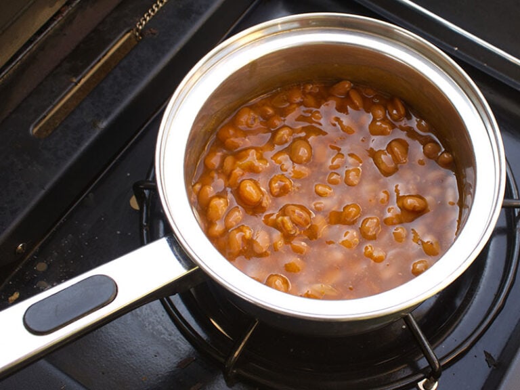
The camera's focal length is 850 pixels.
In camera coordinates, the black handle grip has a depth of 37.6 cm.
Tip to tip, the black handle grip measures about 4.4 cm.
